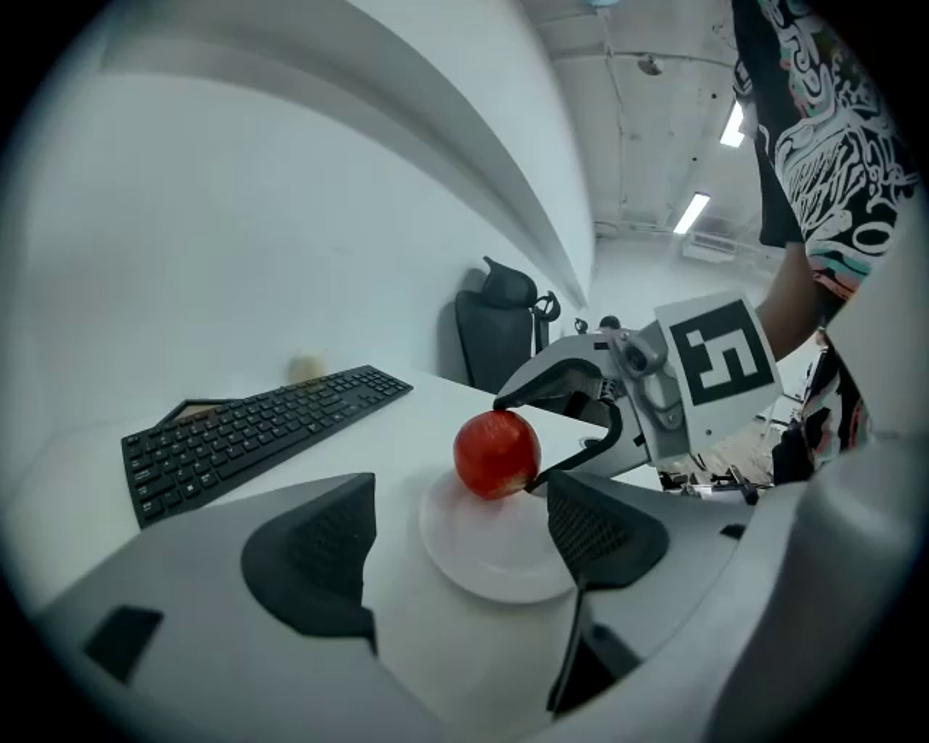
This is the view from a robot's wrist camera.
Set the gripper width for the apple: how wide is it?
=> 71 millimetres
How far from the camera would you say the apple is?
=> 158 millimetres
